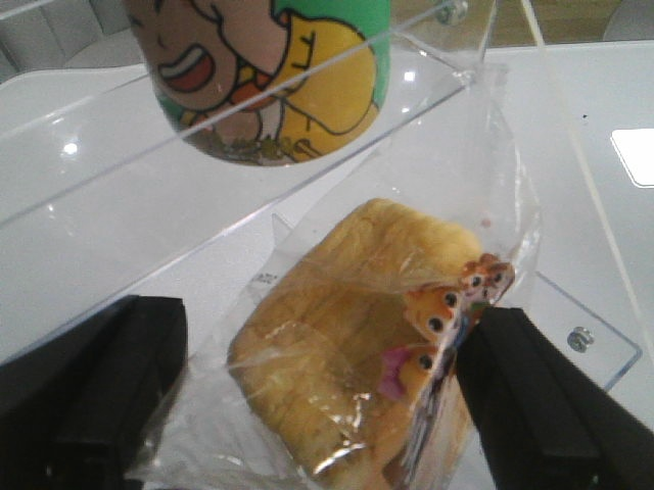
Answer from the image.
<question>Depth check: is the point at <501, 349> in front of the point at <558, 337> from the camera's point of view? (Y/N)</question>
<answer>Y</answer>
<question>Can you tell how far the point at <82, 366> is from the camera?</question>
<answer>8.0 cm from the camera.</answer>
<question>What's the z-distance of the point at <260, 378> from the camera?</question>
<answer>Estimated at 10.7 cm.</answer>
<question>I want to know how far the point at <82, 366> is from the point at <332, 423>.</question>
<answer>My estimate is 4.6 cm.</answer>
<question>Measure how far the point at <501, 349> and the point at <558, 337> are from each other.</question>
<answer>Around 24.9 cm.</answer>
